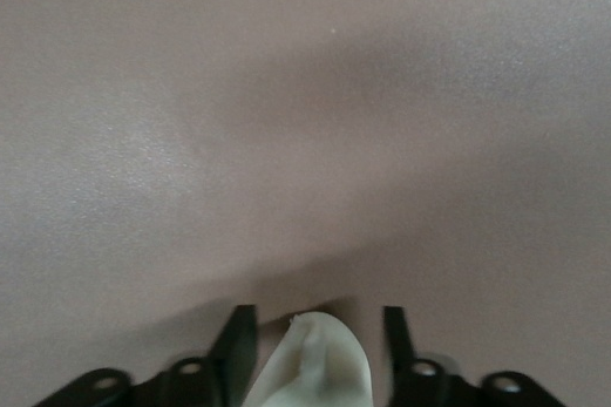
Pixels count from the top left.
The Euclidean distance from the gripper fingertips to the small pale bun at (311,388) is 18 millimetres.
